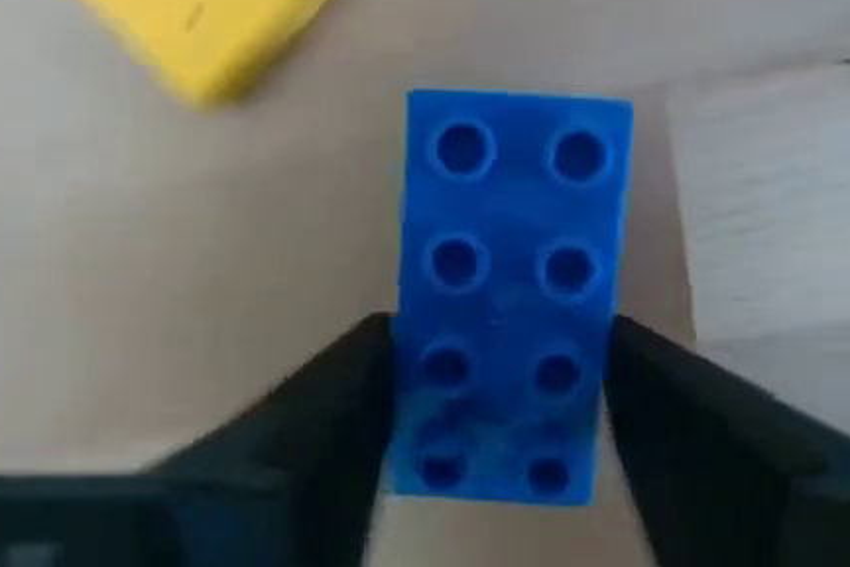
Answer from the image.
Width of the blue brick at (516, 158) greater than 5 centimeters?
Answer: no
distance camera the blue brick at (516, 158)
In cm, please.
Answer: 8.4 centimeters
